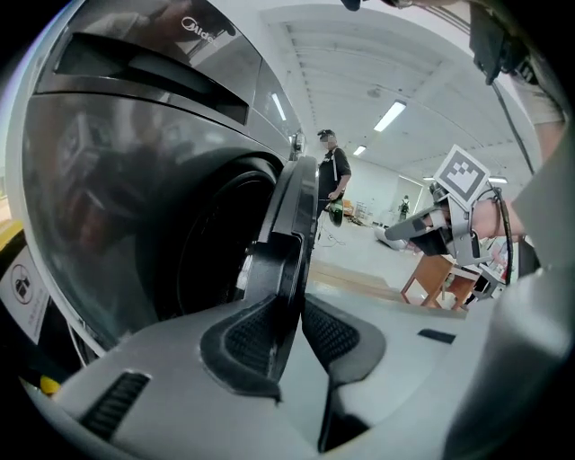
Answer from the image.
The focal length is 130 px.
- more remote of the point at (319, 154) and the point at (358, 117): The point at (319, 154)
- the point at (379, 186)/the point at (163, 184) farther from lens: The point at (379, 186)
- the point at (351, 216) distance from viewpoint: 18 ft
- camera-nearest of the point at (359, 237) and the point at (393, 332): The point at (393, 332)
